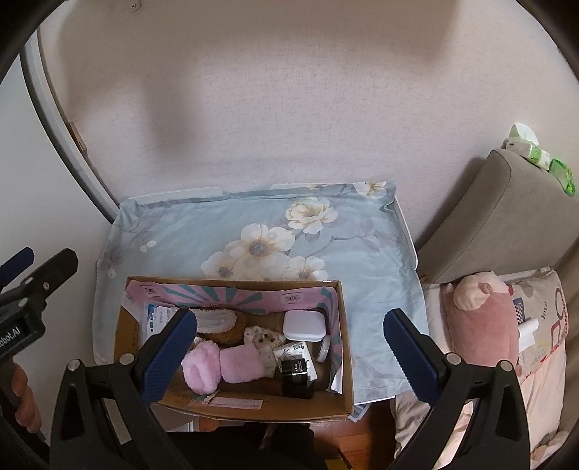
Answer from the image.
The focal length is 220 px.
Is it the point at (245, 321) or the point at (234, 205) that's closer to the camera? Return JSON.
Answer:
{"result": "point at (245, 321)"}
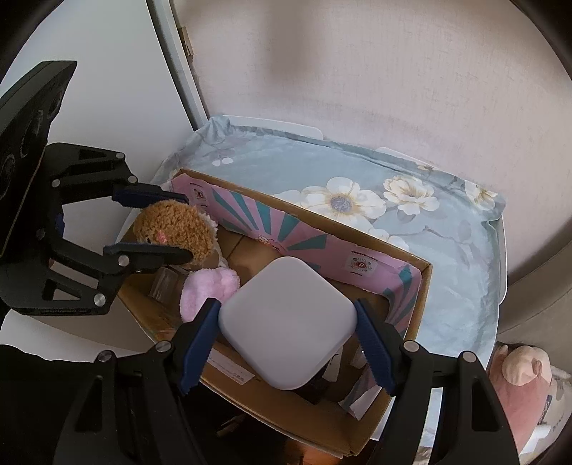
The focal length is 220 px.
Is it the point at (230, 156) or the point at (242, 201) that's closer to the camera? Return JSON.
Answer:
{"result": "point at (242, 201)"}
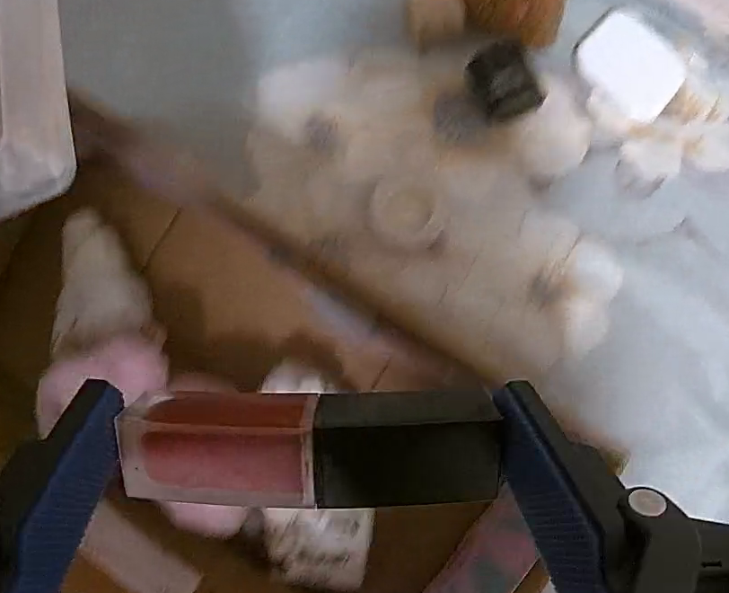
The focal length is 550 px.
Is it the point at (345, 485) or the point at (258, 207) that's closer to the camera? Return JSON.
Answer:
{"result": "point at (345, 485)"}
